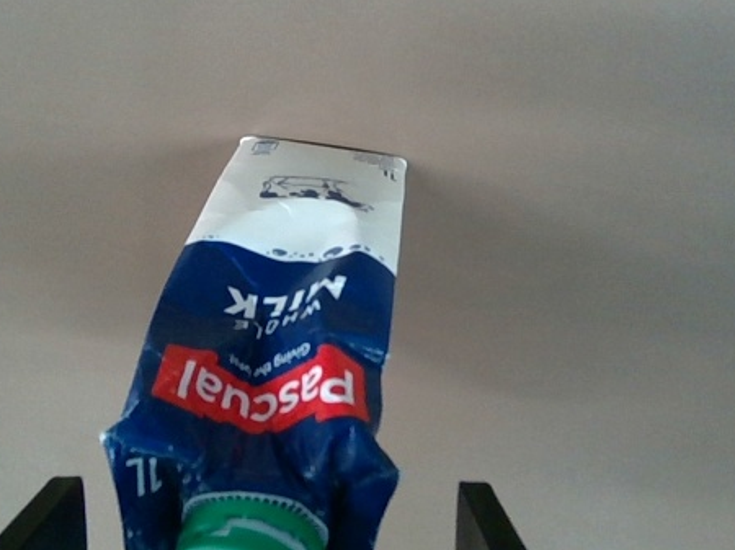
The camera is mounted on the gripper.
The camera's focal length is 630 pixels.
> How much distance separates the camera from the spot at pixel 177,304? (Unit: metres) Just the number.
0.158
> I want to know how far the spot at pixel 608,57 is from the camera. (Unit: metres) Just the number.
0.253
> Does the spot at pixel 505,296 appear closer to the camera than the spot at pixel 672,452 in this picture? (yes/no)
Yes
